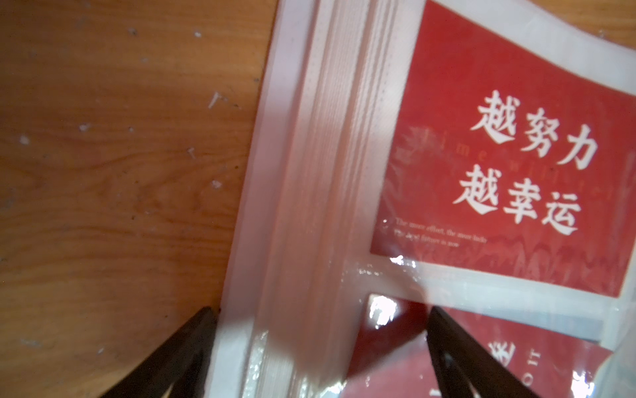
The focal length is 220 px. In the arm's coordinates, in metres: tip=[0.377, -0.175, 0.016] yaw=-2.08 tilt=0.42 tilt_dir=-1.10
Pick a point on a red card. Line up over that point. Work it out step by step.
Red card: at (508, 195)
Where the gripper would land: (318, 320)
Offset right in the picture: about 0.086 m
Offset up in the picture: about 0.049 m
Picture right, in the arm's axes = (cos(yaw), sin(yaw)) = (cos(-2.08), sin(-2.08)) = (-0.487, -0.873)
Picture up, in the arm's axes = (-sin(yaw), cos(yaw)) = (0.873, -0.487)
Move = offset right * picture right + offset up * picture up = 0.086 * (-0.487, -0.873) + 0.049 * (0.873, -0.487) = (0.001, -0.099) m
Target = tip + move = (0.377, -0.175) + (0.001, -0.099) = (0.378, -0.274) m
Distance to move = sqrt(0.001^2 + (-0.099)^2) = 0.099 m
Lined up before moving (within 0.02 m)? 0.099 >= 0.02, so no
